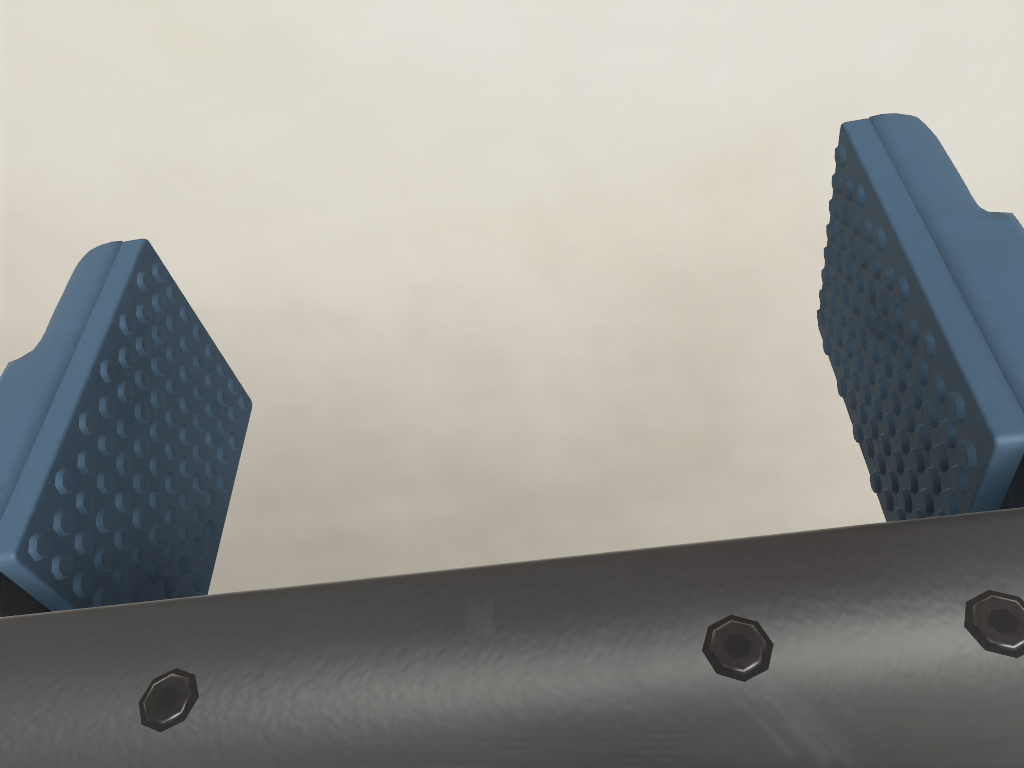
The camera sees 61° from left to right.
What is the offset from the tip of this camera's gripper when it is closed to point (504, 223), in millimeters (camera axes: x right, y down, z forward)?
(-2, -63, 292)

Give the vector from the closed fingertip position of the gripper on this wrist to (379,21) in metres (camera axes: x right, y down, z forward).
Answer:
(-0.052, -0.130, 0.216)

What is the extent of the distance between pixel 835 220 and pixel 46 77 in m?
0.358

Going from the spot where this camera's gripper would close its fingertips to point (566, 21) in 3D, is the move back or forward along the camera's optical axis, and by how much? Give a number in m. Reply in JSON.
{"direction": "forward", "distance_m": 0.216}

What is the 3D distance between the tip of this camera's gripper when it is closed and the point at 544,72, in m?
0.261

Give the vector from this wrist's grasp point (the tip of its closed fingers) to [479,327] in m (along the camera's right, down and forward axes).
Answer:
(-0.016, -0.016, 0.346)

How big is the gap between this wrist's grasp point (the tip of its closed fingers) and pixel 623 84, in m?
0.267

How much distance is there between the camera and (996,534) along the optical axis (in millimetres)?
63

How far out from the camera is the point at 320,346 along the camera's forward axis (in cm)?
48.7

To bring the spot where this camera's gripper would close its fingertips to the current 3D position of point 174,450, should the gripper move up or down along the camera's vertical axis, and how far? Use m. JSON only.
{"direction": "down", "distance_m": 0.025}

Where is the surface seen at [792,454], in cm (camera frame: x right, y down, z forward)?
(18.5, 4.6, 56.8)

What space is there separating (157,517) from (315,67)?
28.9cm

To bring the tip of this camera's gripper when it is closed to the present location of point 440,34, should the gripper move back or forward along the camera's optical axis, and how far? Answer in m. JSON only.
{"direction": "forward", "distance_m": 0.220}

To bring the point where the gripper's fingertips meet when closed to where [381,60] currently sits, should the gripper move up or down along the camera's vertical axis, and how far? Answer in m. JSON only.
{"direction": "up", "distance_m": 0.119}

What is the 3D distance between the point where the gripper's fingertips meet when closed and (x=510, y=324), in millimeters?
345

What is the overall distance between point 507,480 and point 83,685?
521 mm

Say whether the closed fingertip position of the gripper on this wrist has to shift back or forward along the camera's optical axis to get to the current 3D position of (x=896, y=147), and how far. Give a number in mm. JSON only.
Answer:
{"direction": "back", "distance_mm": 27}

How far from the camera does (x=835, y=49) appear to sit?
357 mm

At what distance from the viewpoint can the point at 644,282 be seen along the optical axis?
1.486ft

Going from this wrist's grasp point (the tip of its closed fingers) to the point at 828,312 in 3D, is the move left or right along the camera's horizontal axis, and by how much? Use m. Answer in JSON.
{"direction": "right", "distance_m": 0.049}
